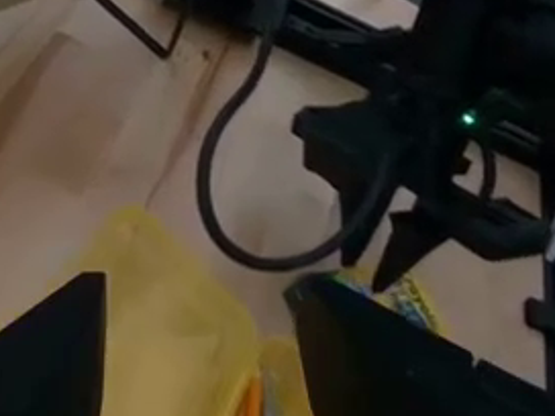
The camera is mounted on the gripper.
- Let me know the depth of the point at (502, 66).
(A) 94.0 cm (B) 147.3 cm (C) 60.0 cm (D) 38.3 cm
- D
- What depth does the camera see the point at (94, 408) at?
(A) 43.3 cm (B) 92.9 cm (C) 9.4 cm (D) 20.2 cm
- C
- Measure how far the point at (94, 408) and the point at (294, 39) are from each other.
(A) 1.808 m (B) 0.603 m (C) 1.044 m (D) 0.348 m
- B
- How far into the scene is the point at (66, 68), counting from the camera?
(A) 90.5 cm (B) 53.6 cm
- B
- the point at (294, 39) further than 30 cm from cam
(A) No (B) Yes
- B
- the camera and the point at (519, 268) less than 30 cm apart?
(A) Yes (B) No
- B
